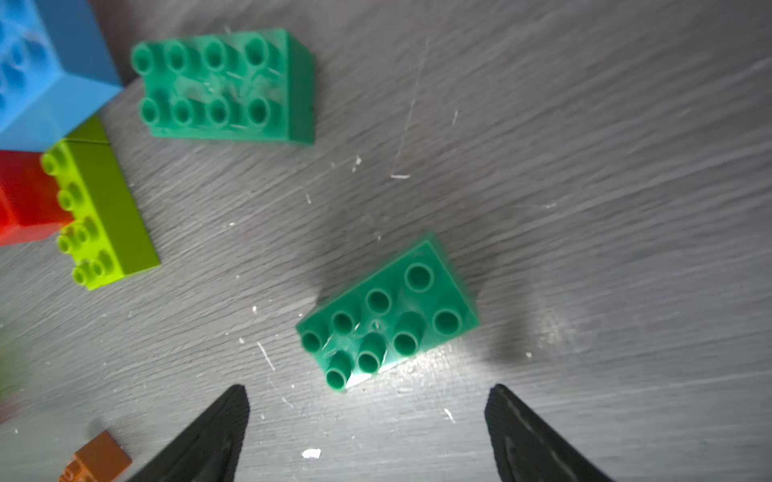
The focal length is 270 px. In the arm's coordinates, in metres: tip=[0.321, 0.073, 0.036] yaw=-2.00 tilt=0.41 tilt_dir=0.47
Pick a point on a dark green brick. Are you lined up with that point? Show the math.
Dark green brick: at (389, 317)
Spot straight below the gripper: (392, 353)
Gap right in the image ≈ 0.003 m
Gap up in the image ≈ 0.025 m
Image right, in the arm's axes = (cos(yaw), sin(yaw)) = (cos(-2.00), sin(-2.00)) = (-0.416, -0.909)
Image up, in the arm's axes = (-sin(yaw), cos(yaw)) = (0.909, -0.416)
Move = gap right × image right + gap up × image up = 0.003 × (-0.416, -0.909) + 0.025 × (0.909, -0.416) = (0.021, -0.013) m
Target = tip + move = (0.321, 0.073) + (0.021, -0.013) = (0.342, 0.060) m
Length of the move = √(0.021² + (-0.013)²) = 0.025 m
Lined up (within 0.02 m)? 0.025 ≥ 0.02, so no
